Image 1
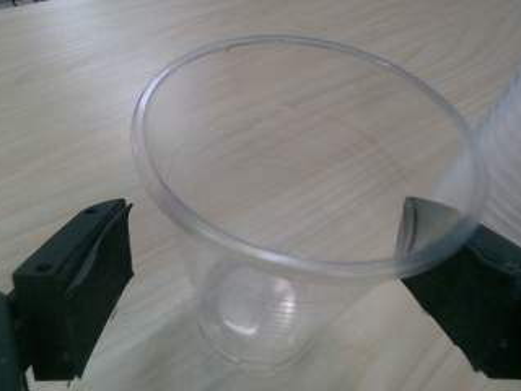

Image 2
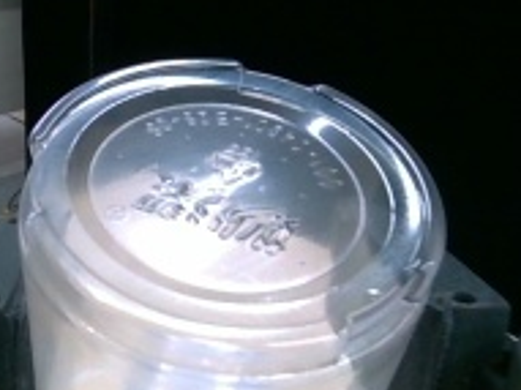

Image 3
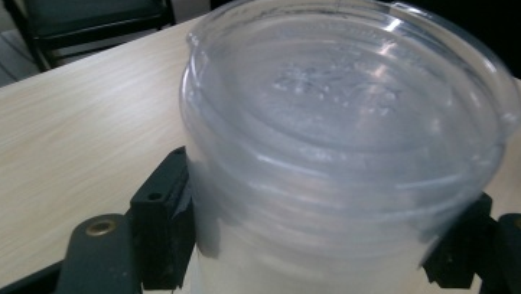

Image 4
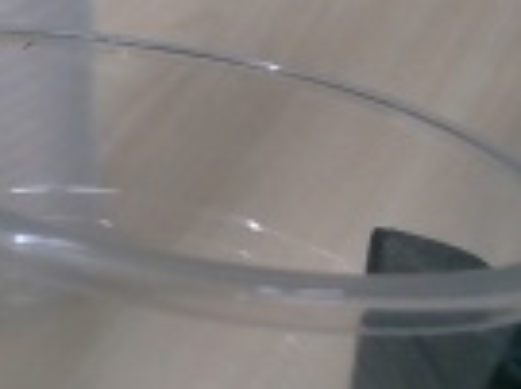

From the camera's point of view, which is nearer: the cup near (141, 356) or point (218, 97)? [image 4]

The cup near (141, 356) is the nearer one.

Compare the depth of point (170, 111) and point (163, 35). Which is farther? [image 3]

Point (163, 35) is the more distant one.

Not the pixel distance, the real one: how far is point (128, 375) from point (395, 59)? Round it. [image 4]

About 0.27 meters apart.

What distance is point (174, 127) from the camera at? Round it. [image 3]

The depth is 0.30 meters.

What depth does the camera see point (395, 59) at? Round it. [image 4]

Its depth is about 0.32 meters.

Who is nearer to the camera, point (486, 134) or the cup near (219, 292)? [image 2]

the cup near (219, 292)

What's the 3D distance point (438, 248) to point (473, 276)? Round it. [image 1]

Close to 0.01 meters.

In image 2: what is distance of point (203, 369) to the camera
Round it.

Roughly 0.06 meters from the viewpoint.

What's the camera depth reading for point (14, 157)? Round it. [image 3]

I'd say 0.27 meters.

